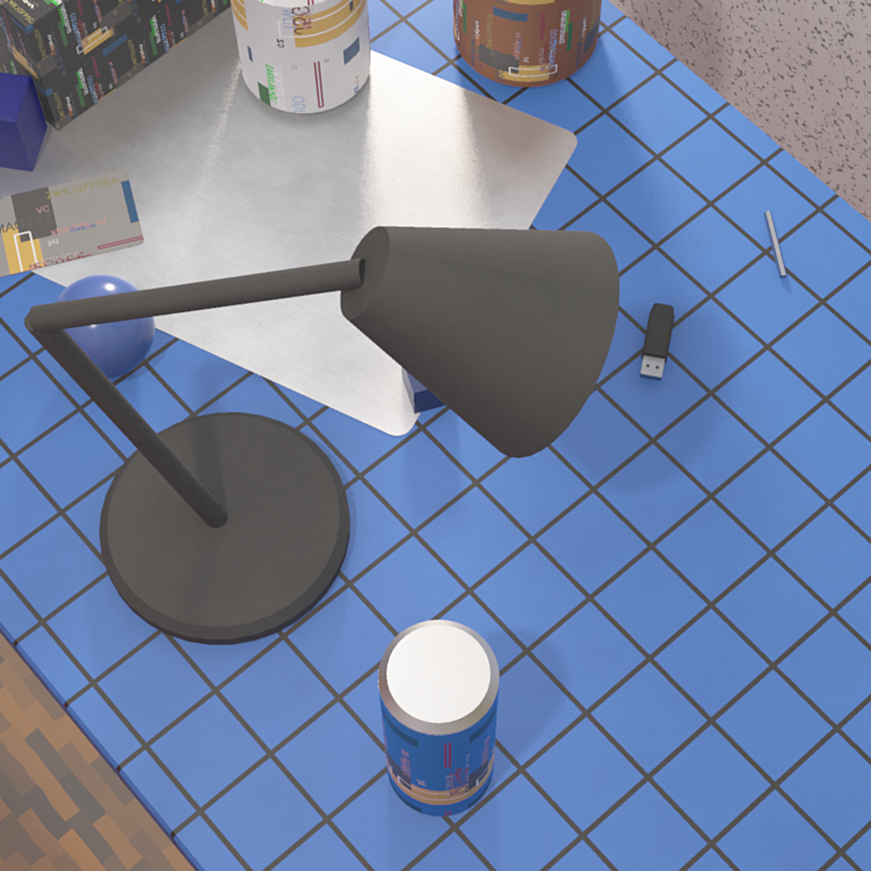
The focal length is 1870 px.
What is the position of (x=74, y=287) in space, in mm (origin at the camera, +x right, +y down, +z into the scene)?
(-193, -79, 1001)

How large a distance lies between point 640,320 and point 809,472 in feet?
0.42

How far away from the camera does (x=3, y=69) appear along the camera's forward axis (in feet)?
3.65

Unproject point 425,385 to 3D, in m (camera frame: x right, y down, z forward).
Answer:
(-0.004, -0.021, 0.771)

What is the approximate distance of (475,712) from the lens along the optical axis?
806mm

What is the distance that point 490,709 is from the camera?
81.3 centimetres

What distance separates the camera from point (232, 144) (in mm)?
1108

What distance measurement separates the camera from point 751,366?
3.399 feet

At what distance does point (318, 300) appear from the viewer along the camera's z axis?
1057 millimetres

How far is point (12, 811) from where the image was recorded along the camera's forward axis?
1767mm

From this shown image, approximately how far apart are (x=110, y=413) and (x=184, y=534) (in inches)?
4.87

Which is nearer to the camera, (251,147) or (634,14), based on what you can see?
(251,147)

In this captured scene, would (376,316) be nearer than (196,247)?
Yes

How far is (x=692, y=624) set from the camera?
38.02 inches

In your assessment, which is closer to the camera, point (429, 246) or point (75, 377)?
point (429, 246)

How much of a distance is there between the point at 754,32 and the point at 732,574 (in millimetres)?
631

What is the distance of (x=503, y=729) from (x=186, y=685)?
0.16 meters

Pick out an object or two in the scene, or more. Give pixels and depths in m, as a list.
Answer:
- can (439, 716): 0.804 m
